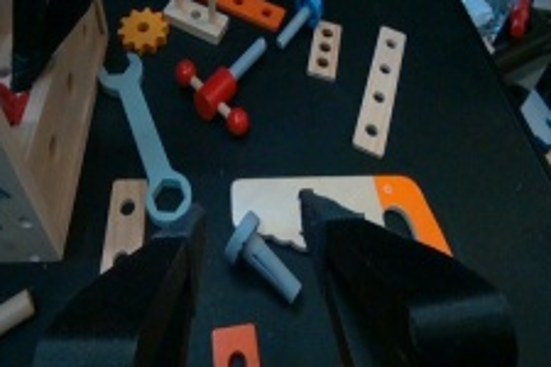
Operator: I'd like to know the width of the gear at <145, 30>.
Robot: 4.6 cm
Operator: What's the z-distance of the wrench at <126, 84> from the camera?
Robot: 34.3 cm
